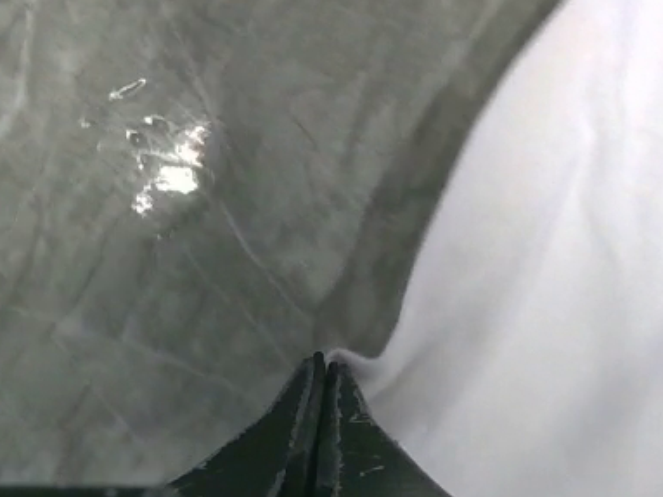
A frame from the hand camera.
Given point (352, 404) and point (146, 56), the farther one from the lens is point (146, 56).
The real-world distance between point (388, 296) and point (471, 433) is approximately 4.1 cm.
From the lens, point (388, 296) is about 16.1 cm away.
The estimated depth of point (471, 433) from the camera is 16.6 cm.
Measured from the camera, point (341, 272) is 15.8 cm away.
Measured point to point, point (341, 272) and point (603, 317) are 6.5 cm apart.
